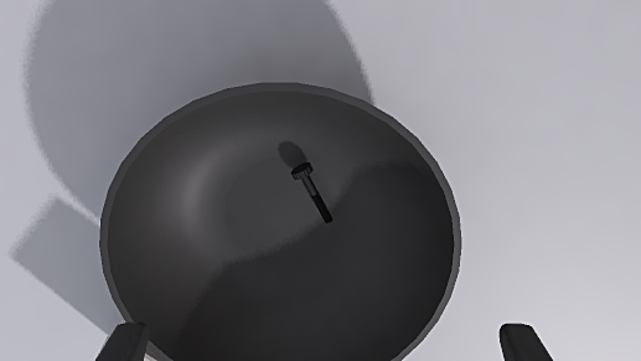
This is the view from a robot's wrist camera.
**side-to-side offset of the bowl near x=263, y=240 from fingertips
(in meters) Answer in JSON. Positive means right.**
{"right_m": -0.027}

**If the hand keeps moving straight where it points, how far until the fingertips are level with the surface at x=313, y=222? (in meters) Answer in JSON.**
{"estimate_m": 0.102}

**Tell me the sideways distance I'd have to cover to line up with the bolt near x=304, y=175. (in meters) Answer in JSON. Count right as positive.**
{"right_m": -0.007}

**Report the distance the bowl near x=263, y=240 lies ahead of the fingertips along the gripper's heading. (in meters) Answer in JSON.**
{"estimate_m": 0.099}

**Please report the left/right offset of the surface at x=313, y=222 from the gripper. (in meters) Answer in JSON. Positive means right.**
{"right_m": -0.004}

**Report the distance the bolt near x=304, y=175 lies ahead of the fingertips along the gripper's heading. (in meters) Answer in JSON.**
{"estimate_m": 0.101}

